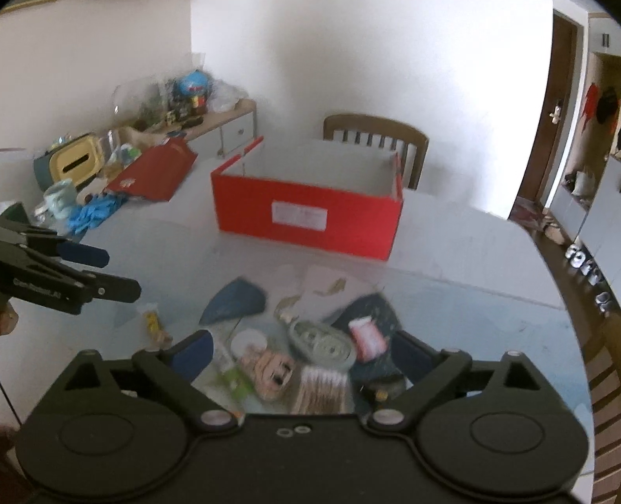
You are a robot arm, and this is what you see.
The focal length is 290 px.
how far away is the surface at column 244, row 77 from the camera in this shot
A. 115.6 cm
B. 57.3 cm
A
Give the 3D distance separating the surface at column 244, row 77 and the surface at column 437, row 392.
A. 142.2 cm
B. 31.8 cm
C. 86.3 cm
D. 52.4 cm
A
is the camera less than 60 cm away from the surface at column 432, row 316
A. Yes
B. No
A
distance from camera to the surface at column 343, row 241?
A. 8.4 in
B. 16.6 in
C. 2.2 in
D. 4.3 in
B
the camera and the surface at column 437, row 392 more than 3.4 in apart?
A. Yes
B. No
B
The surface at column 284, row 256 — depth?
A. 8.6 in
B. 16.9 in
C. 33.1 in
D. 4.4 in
B
